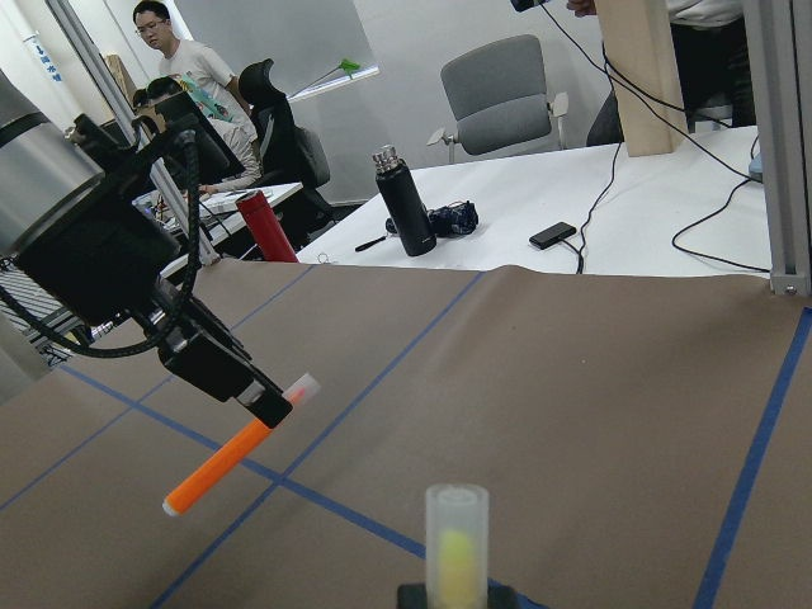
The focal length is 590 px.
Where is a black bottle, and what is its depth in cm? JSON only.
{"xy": [393, 176], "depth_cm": 107.7}
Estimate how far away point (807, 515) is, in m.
0.34
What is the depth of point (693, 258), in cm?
77.2
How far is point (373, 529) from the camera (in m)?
0.45
